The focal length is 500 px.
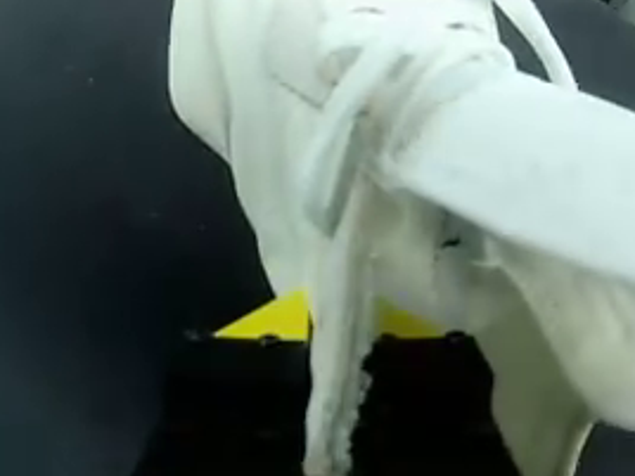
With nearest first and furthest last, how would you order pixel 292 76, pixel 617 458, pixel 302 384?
pixel 302 384
pixel 292 76
pixel 617 458

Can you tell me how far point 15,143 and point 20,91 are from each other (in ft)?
0.111

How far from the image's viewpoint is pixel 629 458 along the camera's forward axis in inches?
8.83

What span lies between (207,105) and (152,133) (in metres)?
0.136

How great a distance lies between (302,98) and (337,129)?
0.020 meters

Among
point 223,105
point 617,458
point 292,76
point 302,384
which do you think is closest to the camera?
point 302,384

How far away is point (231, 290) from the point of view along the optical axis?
0.797 feet

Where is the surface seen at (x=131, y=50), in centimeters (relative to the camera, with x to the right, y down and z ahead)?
(-10.9, -10.3, 25.9)

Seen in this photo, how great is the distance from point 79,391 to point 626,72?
361 mm

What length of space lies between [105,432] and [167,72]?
0.661ft

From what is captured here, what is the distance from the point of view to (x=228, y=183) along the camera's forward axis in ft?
0.814

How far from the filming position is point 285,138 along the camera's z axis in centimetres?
10.8

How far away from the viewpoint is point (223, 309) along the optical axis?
241 millimetres

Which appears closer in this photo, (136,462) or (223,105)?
(223,105)

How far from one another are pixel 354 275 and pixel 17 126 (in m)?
0.256

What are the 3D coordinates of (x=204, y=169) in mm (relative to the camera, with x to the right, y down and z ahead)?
(-57, -34, 249)

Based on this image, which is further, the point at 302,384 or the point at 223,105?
the point at 223,105

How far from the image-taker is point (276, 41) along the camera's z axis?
103mm

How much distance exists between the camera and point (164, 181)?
0.250 meters

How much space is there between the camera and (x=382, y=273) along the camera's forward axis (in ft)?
0.329

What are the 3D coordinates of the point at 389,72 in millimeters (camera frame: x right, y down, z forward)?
(13, -29, 84)

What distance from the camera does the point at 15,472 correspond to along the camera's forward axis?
0.235m

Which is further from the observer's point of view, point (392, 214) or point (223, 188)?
point (223, 188)
